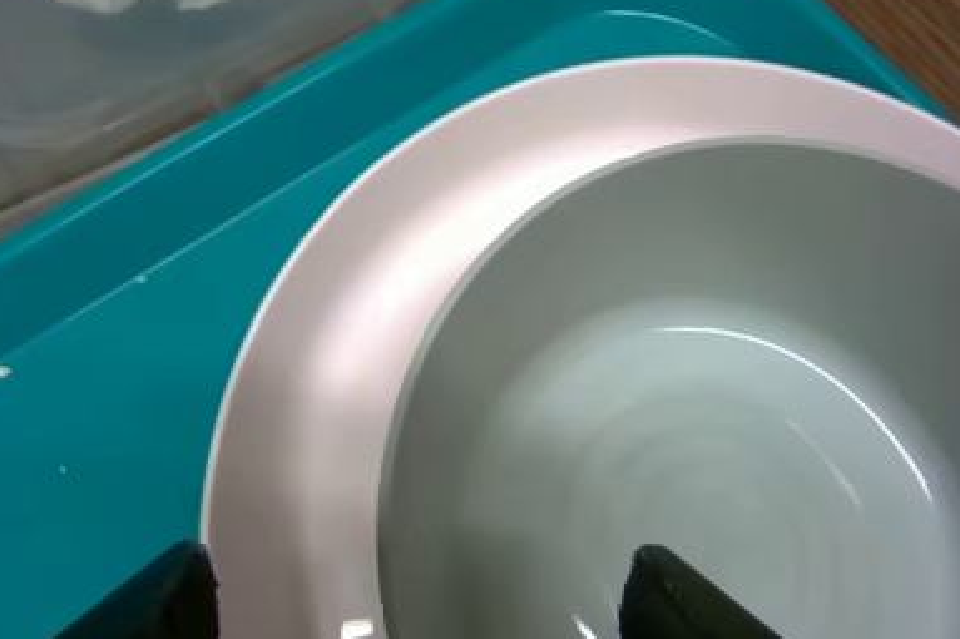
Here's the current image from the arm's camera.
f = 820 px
<question>Question for the scene: gripper goes 3 centimetres ahead in its facing direction — is the pale grey bowl at pixel column 723, row 419 still beyond it? True or false?</question>
<answer>True.</answer>
<question>Along the approach axis only, how far from the fingertips to the white plate at pixel column 312, row 419? Reply in plain English.</question>
<answer>6.0 centimetres more.</answer>
<question>If the jaws kept going straight ahead, would they pass within 1 centimetre of the white plate at pixel column 312, row 419? True or false?</question>
<answer>False.</answer>
<question>teleop check: sideways distance from claw to the pale grey bowl at pixel column 723, row 419? Reply in plain English.</question>
<answer>That's 6.1 centimetres right.</answer>
